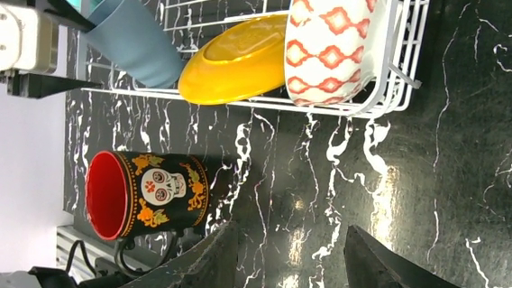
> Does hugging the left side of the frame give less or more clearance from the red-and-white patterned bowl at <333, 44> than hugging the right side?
more
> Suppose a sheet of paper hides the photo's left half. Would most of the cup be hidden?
yes
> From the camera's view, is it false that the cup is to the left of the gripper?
no
